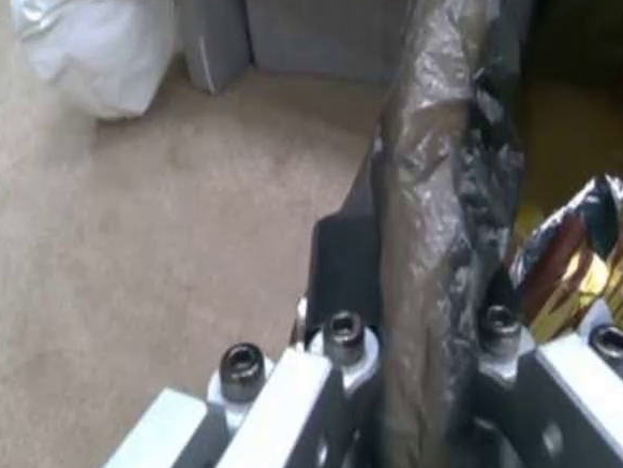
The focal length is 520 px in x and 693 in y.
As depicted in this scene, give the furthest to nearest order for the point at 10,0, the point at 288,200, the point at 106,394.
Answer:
the point at 10,0 → the point at 288,200 → the point at 106,394

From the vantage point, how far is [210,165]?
0.79 meters

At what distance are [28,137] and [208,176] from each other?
0.30 m

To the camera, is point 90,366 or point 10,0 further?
point 10,0

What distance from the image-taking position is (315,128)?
0.82 meters

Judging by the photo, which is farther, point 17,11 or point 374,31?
point 374,31

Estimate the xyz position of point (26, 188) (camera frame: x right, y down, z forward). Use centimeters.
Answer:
(-41.5, -5.1, 78.7)

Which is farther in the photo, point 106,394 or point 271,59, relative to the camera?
point 271,59

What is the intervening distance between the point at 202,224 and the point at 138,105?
0.668 feet

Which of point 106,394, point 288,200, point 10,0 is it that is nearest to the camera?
point 106,394

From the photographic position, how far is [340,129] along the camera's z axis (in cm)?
81.6

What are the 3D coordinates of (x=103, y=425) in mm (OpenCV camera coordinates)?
(-228, 157, 604)

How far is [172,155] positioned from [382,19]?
14.01 inches

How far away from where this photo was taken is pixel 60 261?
719mm

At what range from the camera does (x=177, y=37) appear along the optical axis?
2.766 ft

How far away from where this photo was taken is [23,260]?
0.72 meters

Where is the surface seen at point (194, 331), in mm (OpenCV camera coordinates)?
(-140, 87, 654)

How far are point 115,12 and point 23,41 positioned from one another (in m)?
0.12

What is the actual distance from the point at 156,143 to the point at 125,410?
0.33m

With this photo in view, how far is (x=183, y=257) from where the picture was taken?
0.71m

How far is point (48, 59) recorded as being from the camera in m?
0.72

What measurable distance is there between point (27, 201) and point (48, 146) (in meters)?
0.09

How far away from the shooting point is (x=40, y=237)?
0.74 meters
